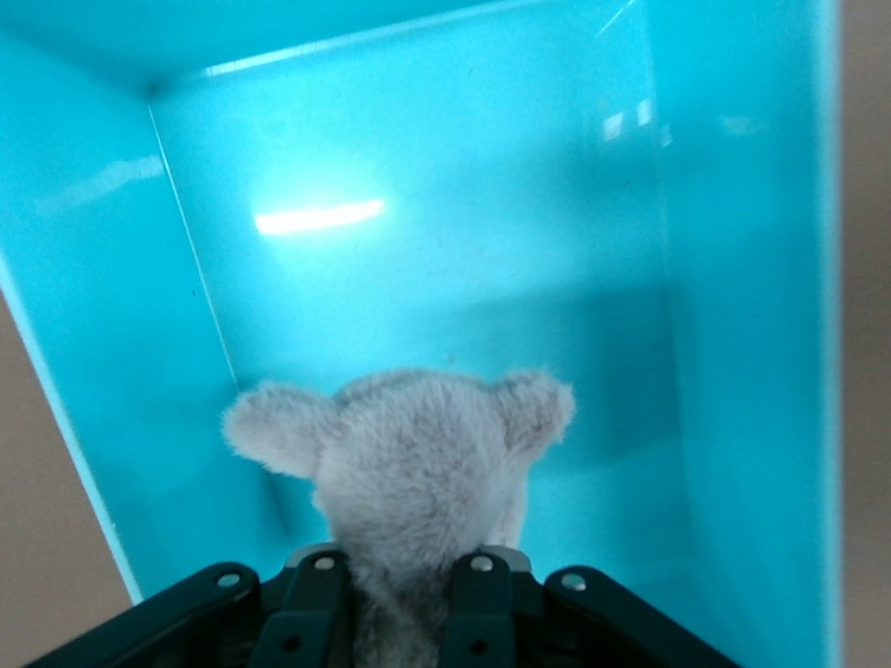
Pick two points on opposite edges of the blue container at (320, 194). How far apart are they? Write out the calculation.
Physical span ≈ 24.9 cm
Opposite edges: (22, 333), (837, 333)
Span in pixels = 837 − 22 = 815 px
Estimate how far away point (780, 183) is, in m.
0.169
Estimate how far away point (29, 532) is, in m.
0.298
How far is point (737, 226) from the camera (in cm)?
19.7
